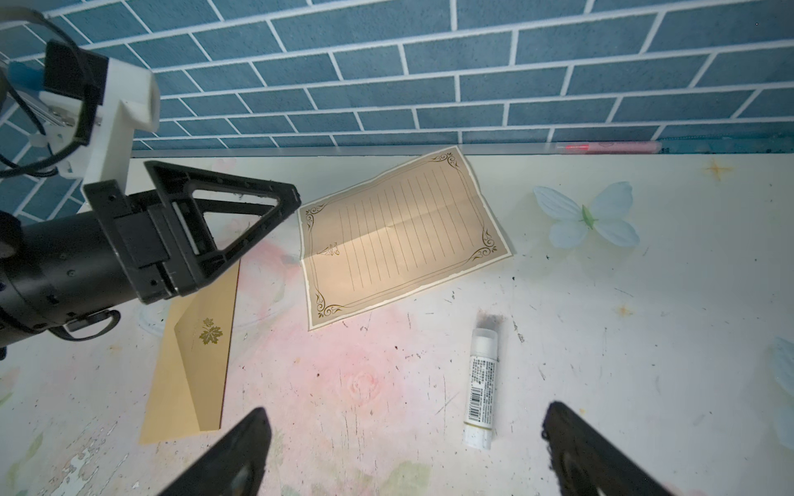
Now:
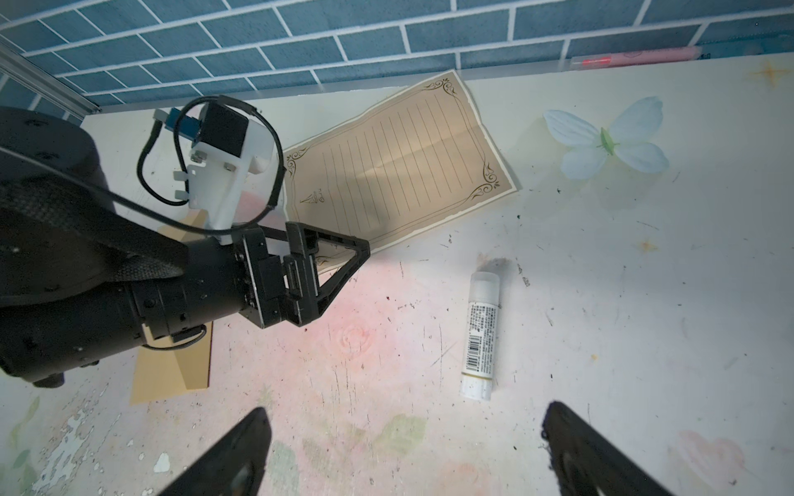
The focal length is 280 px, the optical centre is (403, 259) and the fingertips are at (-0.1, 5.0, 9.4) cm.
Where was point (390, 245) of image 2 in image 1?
[398, 298]
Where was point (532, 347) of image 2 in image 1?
[527, 399]
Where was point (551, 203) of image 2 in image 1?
[542, 268]
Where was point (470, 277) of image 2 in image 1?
[471, 332]
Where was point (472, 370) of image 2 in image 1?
[473, 421]
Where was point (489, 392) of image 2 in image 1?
[489, 441]
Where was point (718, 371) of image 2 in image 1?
[688, 427]
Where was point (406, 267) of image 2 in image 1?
[413, 319]
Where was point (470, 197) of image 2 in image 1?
[471, 258]
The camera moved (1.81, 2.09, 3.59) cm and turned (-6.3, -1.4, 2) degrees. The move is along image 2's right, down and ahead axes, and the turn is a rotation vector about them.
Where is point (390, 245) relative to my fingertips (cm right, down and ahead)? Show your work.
In image 1: (398, 298)
Lens distortion: small, but non-square pixels can throw off triangulation
Depth by eye ≈ 30.3 cm
Right of the camera = (x − centre x) × depth / focal length = (390 − 403) × 30.3 / 280 = -1.4 cm
Down from the camera = (y − centre y) × depth / focal length = (245 − 259) × 30.3 / 280 = -1.5 cm
Offset = (right, down, depth) − fingertips = (-1.4, -1.5, 30.3) − (-0.1, 5.0, 9.4) = (-1.3, -6.5, 20.9) cm
Would the fingertips close on that exact spot? no
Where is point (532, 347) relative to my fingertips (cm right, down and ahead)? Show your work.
In image 1: (527, 399)
Lens distortion: small, but non-square pixels can throw off triangulation
Depth by eye ≈ 24.0 cm
Right of the camera ≈ 11.0 cm
Down from the camera ≈ 7.0 cm
Offset = (right, down, depth) − fingertips = (11.0, 7.0, 24.0) − (-0.1, 5.0, 9.4) = (11.1, 2.0, 14.6) cm
Would the fingertips close on that exact spot? no
